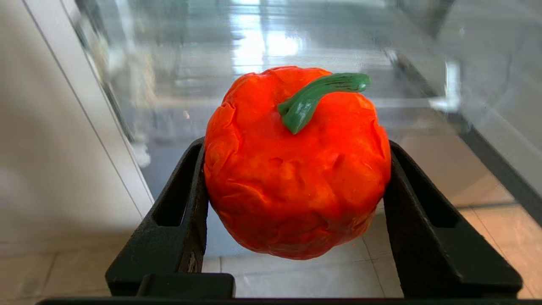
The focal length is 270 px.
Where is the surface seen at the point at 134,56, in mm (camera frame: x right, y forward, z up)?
(-247, 486, 171)

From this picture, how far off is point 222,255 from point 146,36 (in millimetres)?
830

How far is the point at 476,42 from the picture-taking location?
1.133 ft

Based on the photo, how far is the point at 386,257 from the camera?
107.6 centimetres

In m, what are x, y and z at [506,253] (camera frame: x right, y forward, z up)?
(0.955, 1.103, -0.413)

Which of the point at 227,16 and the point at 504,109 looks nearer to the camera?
the point at 504,109

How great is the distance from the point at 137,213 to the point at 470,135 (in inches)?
35.23

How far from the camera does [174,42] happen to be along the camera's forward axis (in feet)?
1.715

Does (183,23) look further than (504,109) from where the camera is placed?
Yes

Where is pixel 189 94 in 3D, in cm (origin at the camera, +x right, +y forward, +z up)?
(-14.8, 48.6, 10.3)

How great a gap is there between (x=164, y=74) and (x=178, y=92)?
0.052 metres

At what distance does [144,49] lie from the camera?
1.595 feet

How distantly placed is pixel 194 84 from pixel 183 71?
0.039 metres

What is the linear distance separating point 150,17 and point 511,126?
1.872 feet

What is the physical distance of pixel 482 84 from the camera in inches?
13.74

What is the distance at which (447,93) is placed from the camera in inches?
15.53

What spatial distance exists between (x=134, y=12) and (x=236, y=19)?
7.58 inches

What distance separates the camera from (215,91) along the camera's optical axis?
48.8 cm

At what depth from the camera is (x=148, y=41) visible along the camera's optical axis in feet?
1.599

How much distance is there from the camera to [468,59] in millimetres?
358
